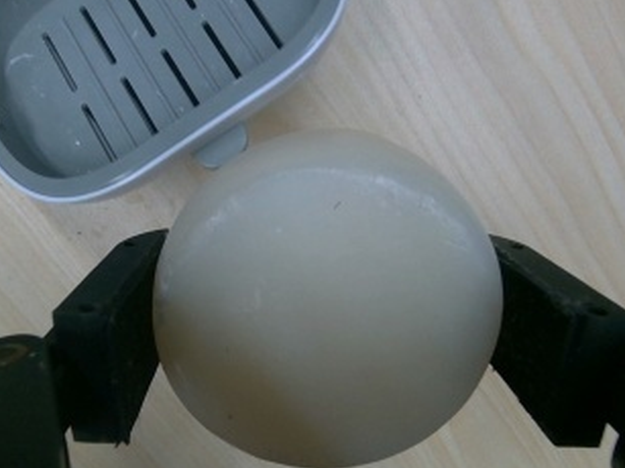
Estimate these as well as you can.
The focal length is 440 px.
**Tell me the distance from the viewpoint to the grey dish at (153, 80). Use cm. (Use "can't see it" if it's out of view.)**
It's about 14.4cm away.

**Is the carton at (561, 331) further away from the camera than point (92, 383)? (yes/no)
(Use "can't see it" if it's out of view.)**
can't see it

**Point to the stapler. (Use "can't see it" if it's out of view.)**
can't see it

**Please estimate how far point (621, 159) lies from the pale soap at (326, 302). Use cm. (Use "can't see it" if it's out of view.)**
About 20.2cm apart.

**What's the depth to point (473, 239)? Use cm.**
The depth is 7.8cm.

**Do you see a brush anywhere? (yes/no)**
no

